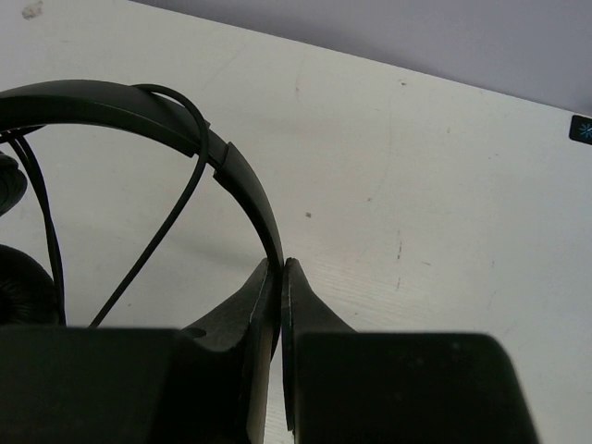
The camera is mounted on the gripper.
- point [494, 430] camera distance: 3.0 centimetres.
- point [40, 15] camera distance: 49.2 centimetres.
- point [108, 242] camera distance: 42.7 centimetres.
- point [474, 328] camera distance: 39.6 centimetres.
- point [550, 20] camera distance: 34.5 centimetres.
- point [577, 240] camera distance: 41.1 centimetres.
